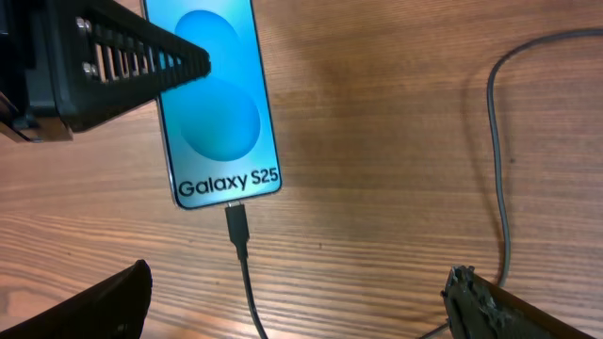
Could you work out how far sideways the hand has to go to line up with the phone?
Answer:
left: 52 mm
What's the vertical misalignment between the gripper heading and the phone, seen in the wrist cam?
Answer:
up: 25 mm
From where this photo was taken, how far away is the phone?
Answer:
about 187 mm
